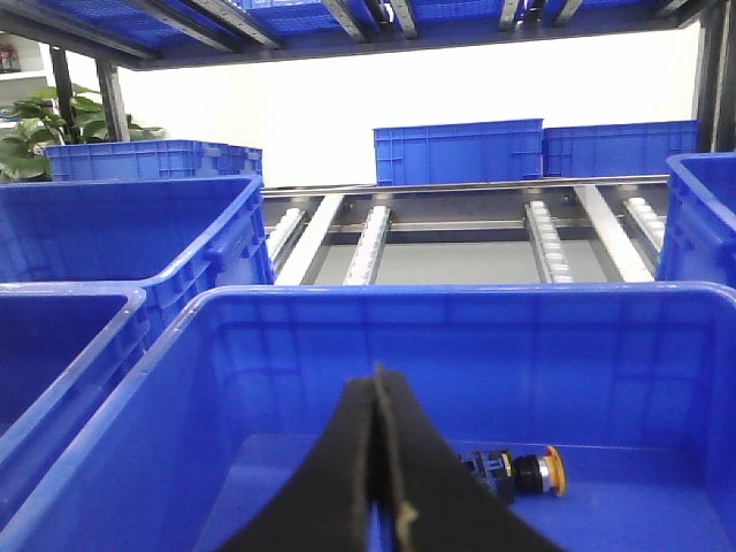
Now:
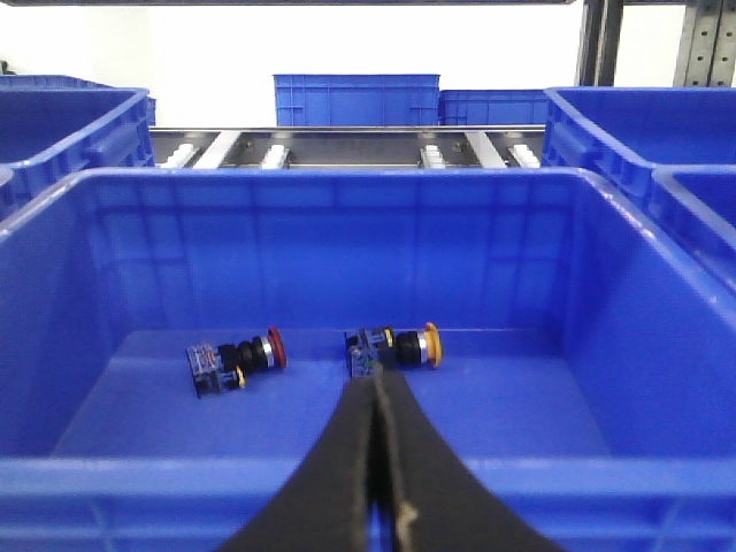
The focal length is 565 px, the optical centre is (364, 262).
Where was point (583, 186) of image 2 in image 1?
[725, 305]
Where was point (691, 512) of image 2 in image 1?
out of view
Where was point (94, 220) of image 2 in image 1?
[217, 336]
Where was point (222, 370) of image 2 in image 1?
hidden
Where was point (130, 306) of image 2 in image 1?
[247, 411]
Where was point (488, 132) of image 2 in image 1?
[599, 186]
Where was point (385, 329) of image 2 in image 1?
[502, 453]
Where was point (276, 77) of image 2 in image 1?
[376, 131]
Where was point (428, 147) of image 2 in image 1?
[534, 203]
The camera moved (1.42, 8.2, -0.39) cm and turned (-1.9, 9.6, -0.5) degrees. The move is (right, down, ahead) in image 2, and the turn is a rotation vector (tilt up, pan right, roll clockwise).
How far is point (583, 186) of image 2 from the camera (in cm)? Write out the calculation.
Match in image 1: (725, 305)
Lens distortion: small
Corrected for the turn = (725, 305) rotated by (1.9, -9.6, 0.5) degrees = (603, 286)
Disparity in y = 286 - 186 = 100 px
Pixels from centre = 286 - 262 = 24 px
Depth = (focal length * move down - pixels from centre * move ahead) / disparity = (565 * 8.2 - 24 * (-0.39)) / 100 = (4633 - (-9.36)) / 100 = 4642.36 / 100 = 46.4 cm
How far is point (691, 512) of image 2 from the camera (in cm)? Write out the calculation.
Match in image 1: out of view, so can't triangulate
Estimated depth ~ 20.6 cm
